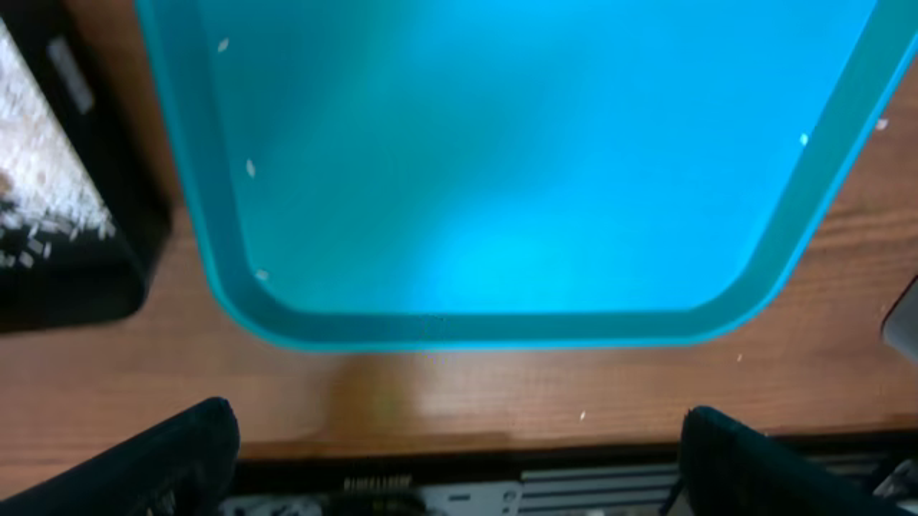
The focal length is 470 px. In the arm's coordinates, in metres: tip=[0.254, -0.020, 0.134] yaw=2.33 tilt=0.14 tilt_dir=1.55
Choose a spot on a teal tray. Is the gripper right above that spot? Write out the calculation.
Teal tray: at (502, 172)
Spot straight below the gripper: (428, 171)
Offset right in the picture ≈ 0.034 m
Offset up in the picture ≈ -0.002 m
Picture right, in the arm's axes = (cos(yaw), sin(yaw)) = (cos(2.33), sin(2.33)) = (-0.688, 0.725)
Picture up, in the arm's axes = (-sin(yaw), cos(yaw)) = (-0.725, -0.688)
Move = offset right × picture right + offset up × picture up = 0.034 × (-0.688, 0.725) + (-0.002) × (-0.725, -0.688) = (-0.022, 0.026) m
New position = tip + move = (0.254, -0.020) + (-0.022, 0.026) = (0.232, 0.006) m
Length of the move = √((-0.022)² + 0.026²) = 0.034 m
Lined up (within 0.02 m)? 0.034 ≥ 0.02, so no
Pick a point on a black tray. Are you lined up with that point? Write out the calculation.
Black tray: at (86, 273)
Spot straight below the gripper: (428, 171)
Offset right in the picture ≈ -0.165 m
Offset up in the picture ≈ -0.046 m
Picture right, in the arm's axes = (cos(yaw), sin(yaw)) = (cos(2.33), sin(2.33)) = (-0.688, 0.725)
Picture up, in the arm's axes = (-sin(yaw), cos(yaw)) = (-0.725, -0.688)
Move = offset right × picture right + offset up × picture up = -0.165 × (-0.688, 0.725) + (-0.046) × (-0.725, -0.688) = (0.147, -0.088) m
New position = tip + move = (0.254, -0.020) + (0.147, -0.088) = (0.401, -0.108) m
Length of the move = √(0.147² + (-0.088)²) = 0.171 m
Lined up (within 0.02 m)? 0.171 ≥ 0.02, so no
